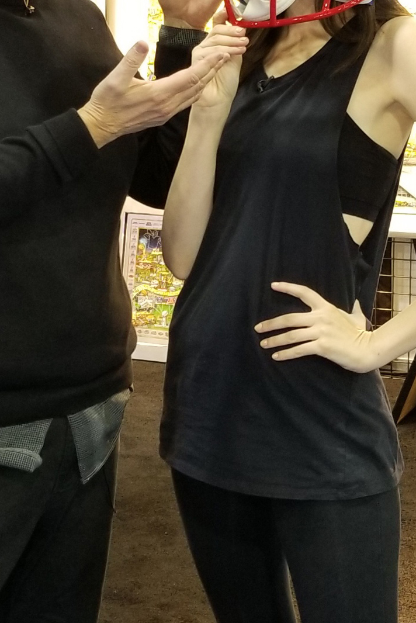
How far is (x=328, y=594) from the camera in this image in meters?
1.46

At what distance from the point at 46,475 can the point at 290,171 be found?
0.54 metres

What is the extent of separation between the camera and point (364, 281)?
1540 mm

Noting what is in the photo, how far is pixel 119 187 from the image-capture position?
1611 mm

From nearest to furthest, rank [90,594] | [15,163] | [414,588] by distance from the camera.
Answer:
[15,163], [90,594], [414,588]

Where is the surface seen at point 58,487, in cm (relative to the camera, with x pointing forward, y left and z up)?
(159, 21, -25)

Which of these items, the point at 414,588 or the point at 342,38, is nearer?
the point at 342,38

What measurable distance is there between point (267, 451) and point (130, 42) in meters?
3.95

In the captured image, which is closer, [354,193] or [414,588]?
[354,193]

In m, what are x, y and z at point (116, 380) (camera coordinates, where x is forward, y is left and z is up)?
(1.63, 0.13, -0.10)

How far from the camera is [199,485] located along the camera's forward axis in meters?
1.56

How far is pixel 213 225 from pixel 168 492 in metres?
2.32

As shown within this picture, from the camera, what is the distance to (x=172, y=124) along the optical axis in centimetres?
172

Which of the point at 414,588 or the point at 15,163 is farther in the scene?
the point at 414,588

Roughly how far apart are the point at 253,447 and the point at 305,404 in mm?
89

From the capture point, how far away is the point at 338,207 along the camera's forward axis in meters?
1.45

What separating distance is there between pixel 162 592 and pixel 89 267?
175cm

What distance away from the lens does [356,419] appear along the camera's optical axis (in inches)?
58.7

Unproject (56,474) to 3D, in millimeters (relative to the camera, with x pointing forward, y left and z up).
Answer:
(1560, 213, -229)

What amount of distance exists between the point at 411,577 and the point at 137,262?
2338 millimetres

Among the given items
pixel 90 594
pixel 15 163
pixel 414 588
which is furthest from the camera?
pixel 414 588

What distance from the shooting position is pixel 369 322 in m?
1.61

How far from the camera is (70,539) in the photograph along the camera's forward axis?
164cm
